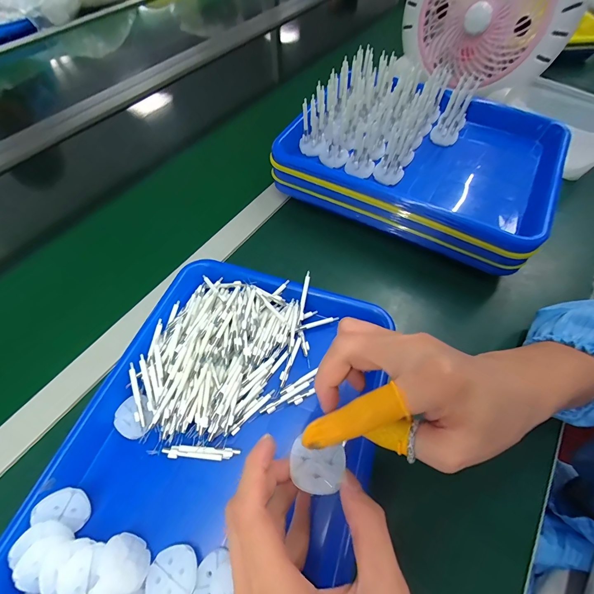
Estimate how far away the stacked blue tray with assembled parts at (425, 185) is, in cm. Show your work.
Edge pixels: (283, 130), (549, 235)
Actual size ≈ 36.8 cm
Size in the image = √((549 − 283)² + (235 − 130)²) = 286 px
Focal length ≈ 310 px
Depth = focal length × actual size / size in the image = 310 × 36.8 / 286 = 39.9 cm
